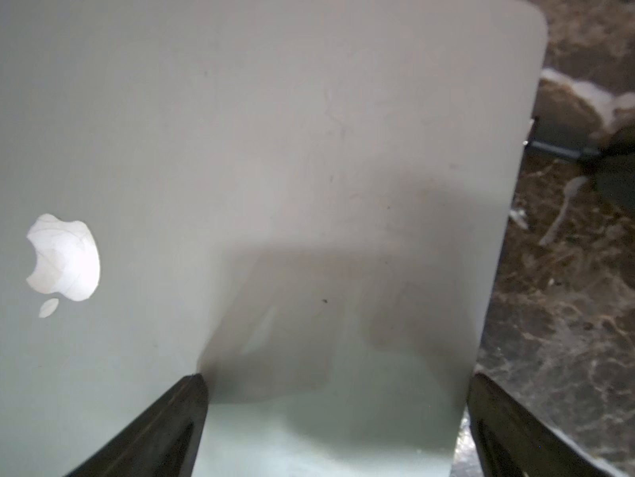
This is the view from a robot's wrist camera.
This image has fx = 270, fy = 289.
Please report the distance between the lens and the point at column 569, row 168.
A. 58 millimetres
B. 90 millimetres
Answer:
B
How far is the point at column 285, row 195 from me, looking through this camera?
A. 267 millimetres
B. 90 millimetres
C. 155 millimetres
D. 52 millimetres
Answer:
B
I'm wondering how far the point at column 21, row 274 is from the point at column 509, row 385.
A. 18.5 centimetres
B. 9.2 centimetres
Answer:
A
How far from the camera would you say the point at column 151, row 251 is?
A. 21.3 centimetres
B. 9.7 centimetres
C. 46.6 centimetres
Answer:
B
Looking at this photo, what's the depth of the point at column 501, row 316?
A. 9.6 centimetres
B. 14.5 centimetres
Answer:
A
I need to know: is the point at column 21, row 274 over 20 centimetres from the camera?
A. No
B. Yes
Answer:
A
